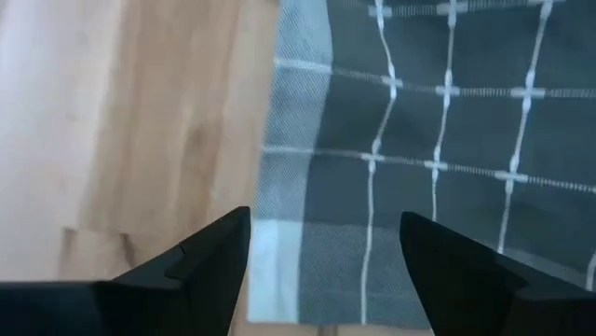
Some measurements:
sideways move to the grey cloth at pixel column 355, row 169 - 0.013 m to the right
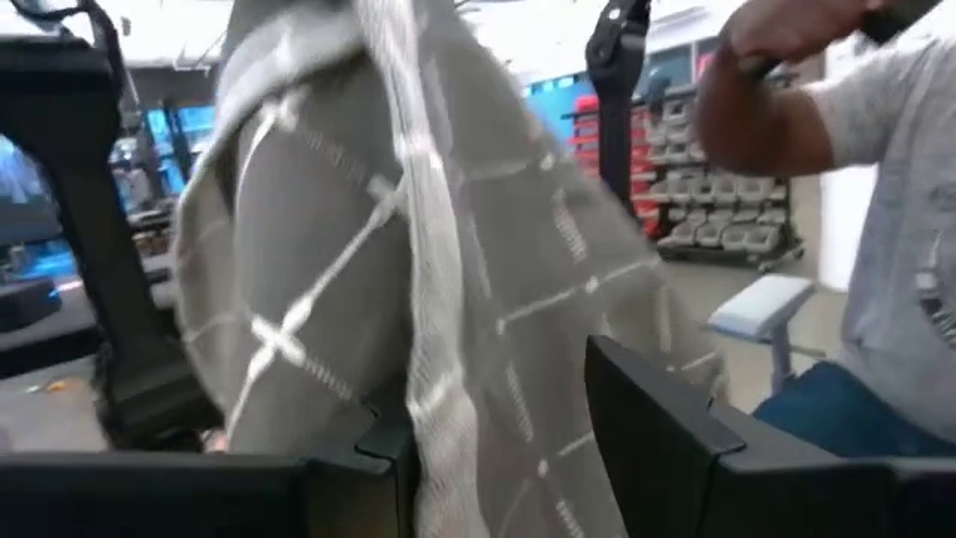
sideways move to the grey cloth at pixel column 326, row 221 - 0.040 m to the left
